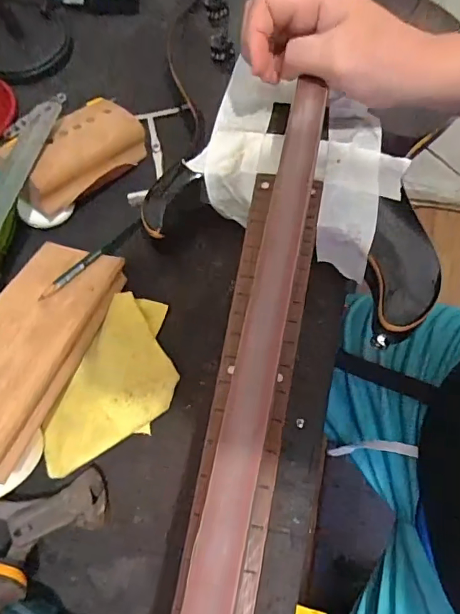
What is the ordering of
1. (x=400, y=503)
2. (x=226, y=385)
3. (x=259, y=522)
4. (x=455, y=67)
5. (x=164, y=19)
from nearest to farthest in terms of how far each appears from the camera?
(x=259, y=522) → (x=226, y=385) → (x=455, y=67) → (x=400, y=503) → (x=164, y=19)

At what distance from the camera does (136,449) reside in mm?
381

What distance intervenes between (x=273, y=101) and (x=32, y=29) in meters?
0.338

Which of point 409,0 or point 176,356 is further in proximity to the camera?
point 409,0

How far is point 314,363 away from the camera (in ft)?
1.293

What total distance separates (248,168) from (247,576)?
31.2 centimetres

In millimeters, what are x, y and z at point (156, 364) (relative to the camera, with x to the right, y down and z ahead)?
(-60, 49, 386)

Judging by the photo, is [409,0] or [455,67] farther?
[409,0]

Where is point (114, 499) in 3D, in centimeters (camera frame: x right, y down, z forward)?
(-9.0, 15.3, 36.3)

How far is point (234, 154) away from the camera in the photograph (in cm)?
41.2

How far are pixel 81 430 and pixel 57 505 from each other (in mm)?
58

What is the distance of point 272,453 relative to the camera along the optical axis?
298 millimetres

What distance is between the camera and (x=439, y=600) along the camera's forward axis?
0.471 metres

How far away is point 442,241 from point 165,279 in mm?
1069

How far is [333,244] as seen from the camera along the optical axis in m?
0.396

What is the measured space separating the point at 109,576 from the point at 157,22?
0.606m

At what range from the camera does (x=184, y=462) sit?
0.378m

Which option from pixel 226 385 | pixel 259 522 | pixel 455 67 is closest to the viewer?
pixel 259 522

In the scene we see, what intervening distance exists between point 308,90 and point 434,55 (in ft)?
0.331

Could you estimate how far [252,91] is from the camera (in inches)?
17.06

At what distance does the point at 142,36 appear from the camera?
598mm

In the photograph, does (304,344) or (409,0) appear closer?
(304,344)

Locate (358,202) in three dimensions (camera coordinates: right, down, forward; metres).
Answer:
(0.109, -0.087, 0.385)
